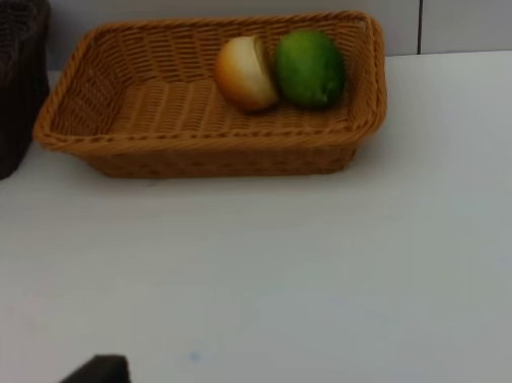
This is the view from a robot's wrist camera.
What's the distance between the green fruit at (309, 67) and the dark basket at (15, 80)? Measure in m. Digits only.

0.241

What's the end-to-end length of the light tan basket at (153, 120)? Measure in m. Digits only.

0.279

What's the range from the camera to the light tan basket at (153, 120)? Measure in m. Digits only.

0.569

